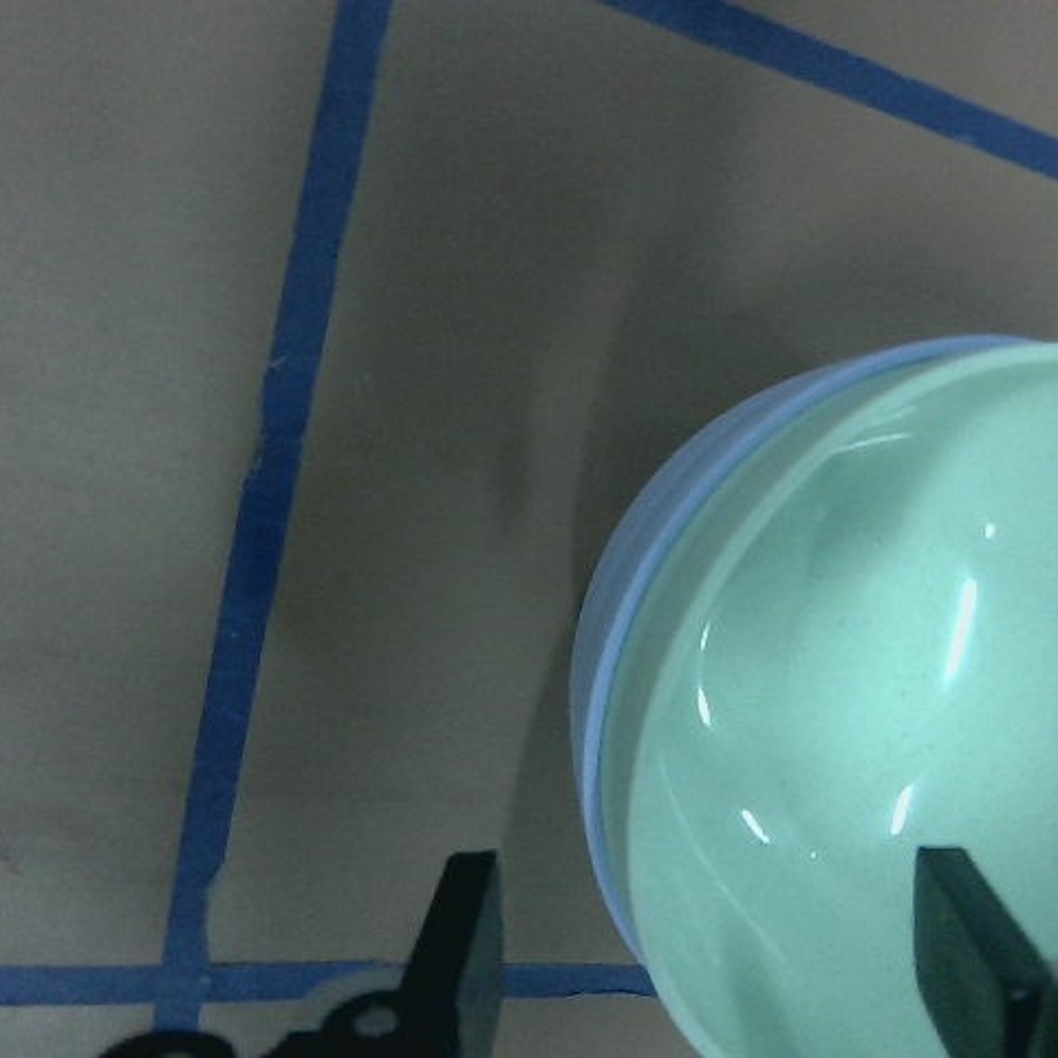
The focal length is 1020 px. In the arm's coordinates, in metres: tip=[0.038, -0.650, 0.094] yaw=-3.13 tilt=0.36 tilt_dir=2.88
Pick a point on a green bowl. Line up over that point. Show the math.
Green bowl: at (968, 611)
Spot straight below the gripper: (543, 693)
Error right in the image ≈ 0.108 m
Error up in the image ≈ 0.014 m
Image right, in the arm's axes = (cos(yaw), sin(yaw)) = (cos(-3.13), sin(-3.13)) = (-1.000, -0.012)
Image up, in the arm's axes = (-sin(yaw), cos(yaw)) = (0.012, -1.000)
Move = error right × image right + error up × image up = 0.108 × (-1.000, -0.012) + 0.014 × (0.012, -1.000) = (-0.108, -0.015) m
Goal = tip + move = (0.038, -0.650) + (-0.108, -0.015) = (-0.070, -0.665) m
Distance to move = √((-0.108)² + (-0.015)²) = 0.109 m
Lined up to begin with (within 0.02 m)? 0.109 ≥ 0.02, so no
